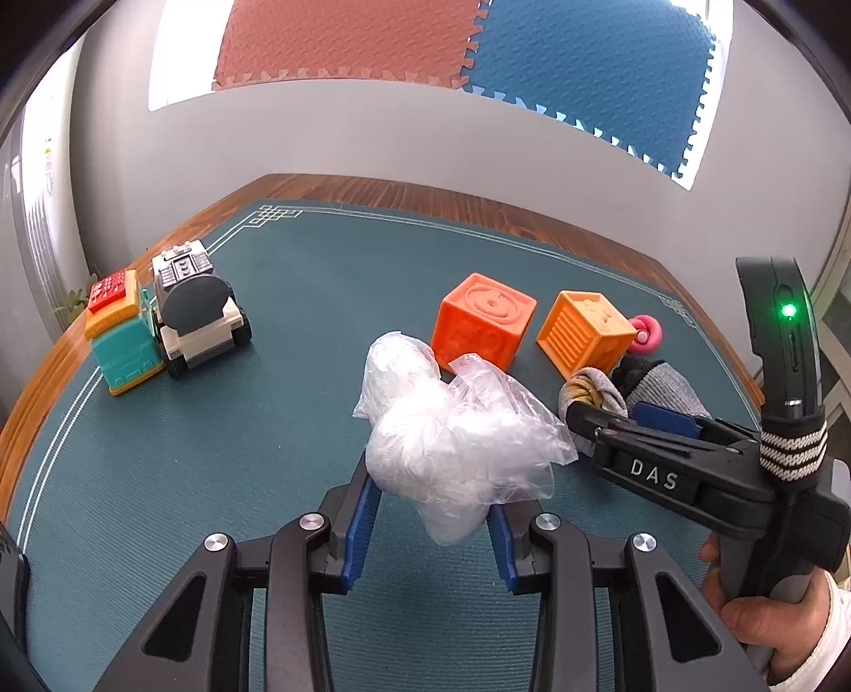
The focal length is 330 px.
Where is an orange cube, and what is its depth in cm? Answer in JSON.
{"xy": [483, 318], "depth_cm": 19.7}
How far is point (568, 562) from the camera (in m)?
0.061
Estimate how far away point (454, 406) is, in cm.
9.3
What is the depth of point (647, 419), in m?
0.198
